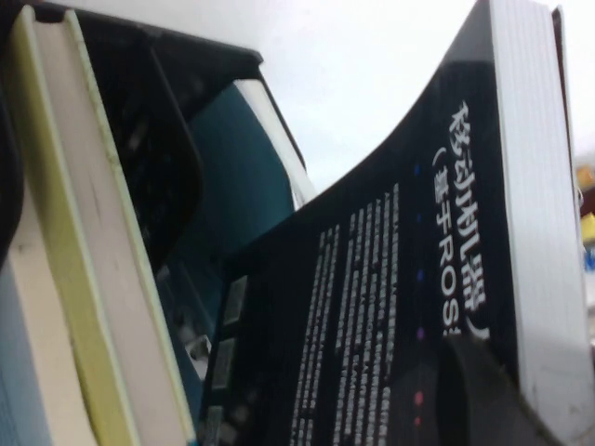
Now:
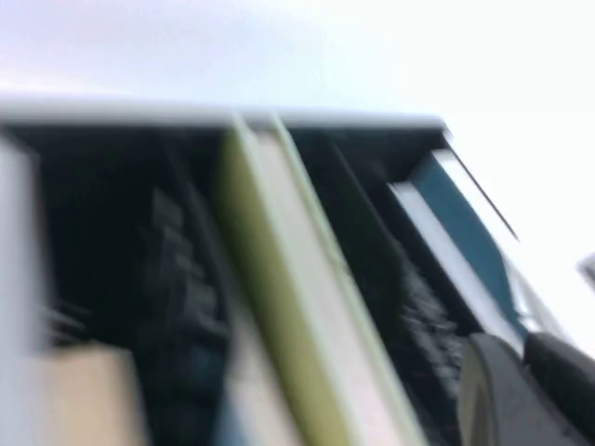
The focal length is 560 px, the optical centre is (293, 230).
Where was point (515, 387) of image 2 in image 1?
on the gripper
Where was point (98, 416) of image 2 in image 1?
out of view
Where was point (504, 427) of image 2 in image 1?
on the gripper
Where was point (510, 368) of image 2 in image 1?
on the gripper
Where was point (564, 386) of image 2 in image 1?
on the gripper
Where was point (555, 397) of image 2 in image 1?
on the gripper
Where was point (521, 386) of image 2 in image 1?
on the gripper
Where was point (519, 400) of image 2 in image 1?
on the gripper
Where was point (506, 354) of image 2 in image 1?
on the gripper
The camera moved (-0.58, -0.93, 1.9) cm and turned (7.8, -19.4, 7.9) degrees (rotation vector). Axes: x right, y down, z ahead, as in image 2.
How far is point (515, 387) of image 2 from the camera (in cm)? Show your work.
In image 1: it moves with the camera, so can't triangulate
Depth by eye ≈ 8.7 cm
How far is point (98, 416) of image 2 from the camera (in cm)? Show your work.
In image 1: out of view, so can't triangulate
Depth by eye ≈ 21.3 cm
